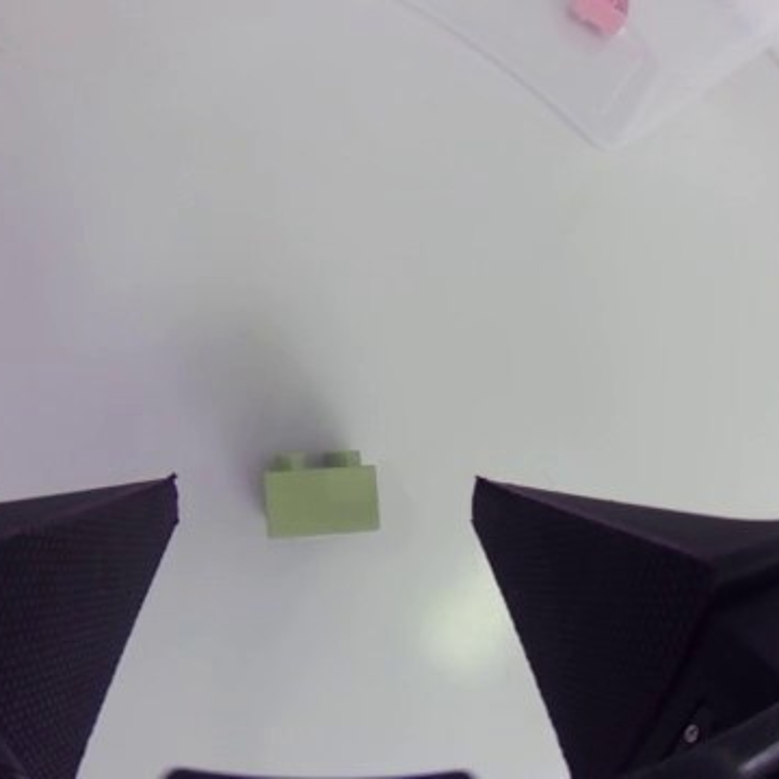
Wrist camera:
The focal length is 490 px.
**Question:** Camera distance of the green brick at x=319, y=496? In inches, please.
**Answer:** 5.1 inches

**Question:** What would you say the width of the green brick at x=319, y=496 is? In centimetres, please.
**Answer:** 1.9 centimetres

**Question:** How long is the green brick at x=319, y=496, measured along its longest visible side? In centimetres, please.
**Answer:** 3.0 centimetres

